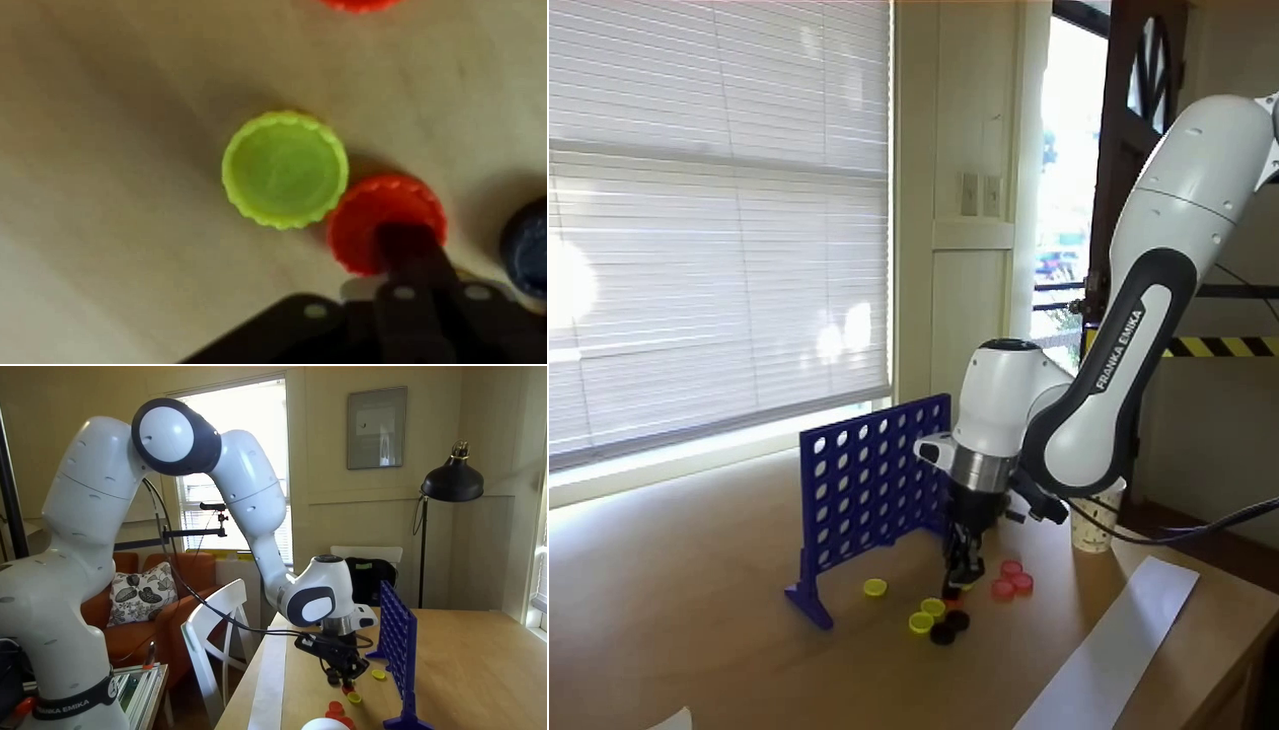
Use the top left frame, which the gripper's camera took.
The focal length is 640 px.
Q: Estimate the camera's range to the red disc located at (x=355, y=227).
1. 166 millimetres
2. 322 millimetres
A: 1
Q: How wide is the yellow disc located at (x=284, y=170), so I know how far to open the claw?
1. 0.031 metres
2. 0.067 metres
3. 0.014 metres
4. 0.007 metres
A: 1
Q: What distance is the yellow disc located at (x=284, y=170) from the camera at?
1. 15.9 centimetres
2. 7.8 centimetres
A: 1
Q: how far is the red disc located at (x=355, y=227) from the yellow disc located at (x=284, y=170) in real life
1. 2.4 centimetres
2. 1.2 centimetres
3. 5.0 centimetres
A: 1
